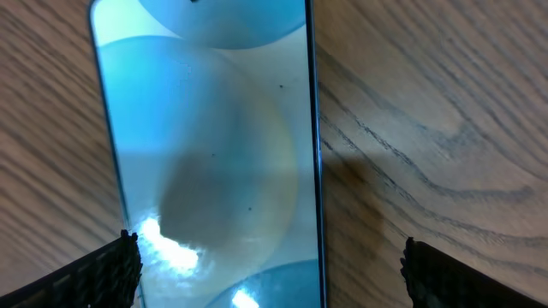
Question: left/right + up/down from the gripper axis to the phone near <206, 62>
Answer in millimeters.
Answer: 24mm to the left / 58mm up

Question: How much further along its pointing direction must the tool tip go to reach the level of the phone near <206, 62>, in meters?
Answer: 0.034m

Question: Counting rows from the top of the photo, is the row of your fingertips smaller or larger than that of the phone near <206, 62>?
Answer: larger

